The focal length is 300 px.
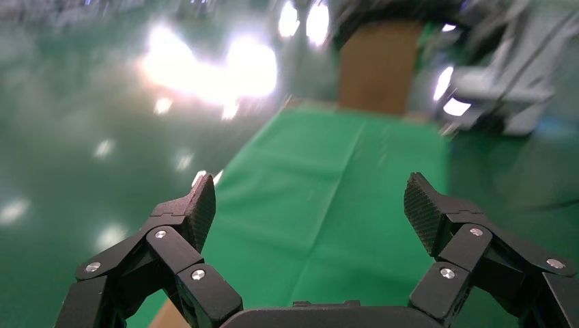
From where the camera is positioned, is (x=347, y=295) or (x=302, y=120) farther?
(x=302, y=120)

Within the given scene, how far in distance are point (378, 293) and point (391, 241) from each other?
4.71 inches

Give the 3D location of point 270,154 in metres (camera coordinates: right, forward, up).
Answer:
(-0.055, 0.805, 0.035)

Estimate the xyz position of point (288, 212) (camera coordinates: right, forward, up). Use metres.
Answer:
(-0.004, 0.661, -0.100)

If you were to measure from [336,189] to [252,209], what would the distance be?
0.205 metres

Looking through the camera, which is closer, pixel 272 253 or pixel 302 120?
pixel 272 253

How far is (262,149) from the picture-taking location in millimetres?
816

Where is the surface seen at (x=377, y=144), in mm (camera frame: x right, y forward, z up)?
(249, 844, 66)

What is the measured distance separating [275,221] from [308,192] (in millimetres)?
115

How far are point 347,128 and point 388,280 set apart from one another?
0.479 metres

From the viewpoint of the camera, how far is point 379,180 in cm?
73.9

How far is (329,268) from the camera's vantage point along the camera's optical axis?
1.849ft

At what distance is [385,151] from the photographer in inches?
32.34

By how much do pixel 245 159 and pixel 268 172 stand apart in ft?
0.261

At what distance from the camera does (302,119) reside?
929 millimetres

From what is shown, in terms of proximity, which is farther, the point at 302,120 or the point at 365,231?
the point at 302,120

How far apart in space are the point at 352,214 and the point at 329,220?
0.055m

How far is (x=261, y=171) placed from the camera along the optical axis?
75.4 cm

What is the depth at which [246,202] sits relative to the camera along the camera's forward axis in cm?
67.9

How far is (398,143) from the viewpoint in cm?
84.8

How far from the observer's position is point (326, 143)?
0.845 meters
